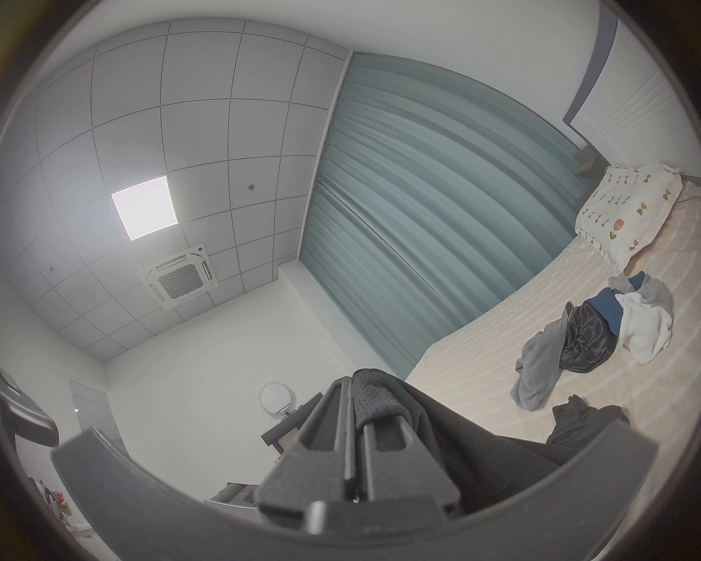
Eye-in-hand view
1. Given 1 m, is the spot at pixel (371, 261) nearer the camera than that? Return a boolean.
false
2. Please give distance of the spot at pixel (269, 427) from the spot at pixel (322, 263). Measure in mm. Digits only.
2639
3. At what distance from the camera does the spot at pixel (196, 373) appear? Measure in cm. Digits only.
219.2
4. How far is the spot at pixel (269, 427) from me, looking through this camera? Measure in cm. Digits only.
214.0
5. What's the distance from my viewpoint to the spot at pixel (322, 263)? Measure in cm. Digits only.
308.3
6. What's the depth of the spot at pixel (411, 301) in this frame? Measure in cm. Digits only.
206.0
